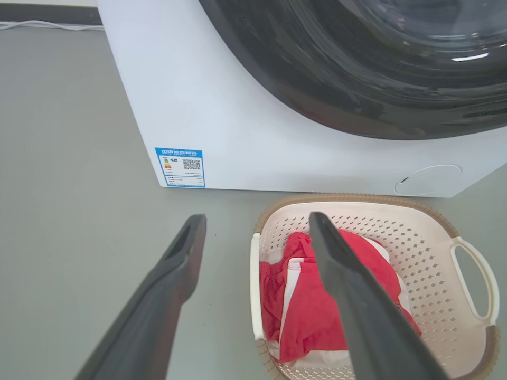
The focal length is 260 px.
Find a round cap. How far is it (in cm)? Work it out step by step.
Location: (428, 179)
Edges: (395, 186), (461, 175)
Apparent size = √((461 - 395)² + (186 - 175)²) = 67 px
True size ≈ 12.0 cm
Depth = focal length · true size / apparent size = 260 · 12.0 / 67 = 46.6 cm
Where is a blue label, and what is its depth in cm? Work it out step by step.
Location: (180, 166)
Edges: (160, 167), (204, 167)
Apparent size = 204 - 160 = 44 px
True size ≈ 7.2 cm
Depth = focal length · true size / apparent size = 260 · 7.2 / 44 = 42.5 cm
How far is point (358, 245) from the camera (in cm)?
41.0
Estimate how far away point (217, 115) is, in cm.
33.3
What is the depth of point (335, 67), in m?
0.26
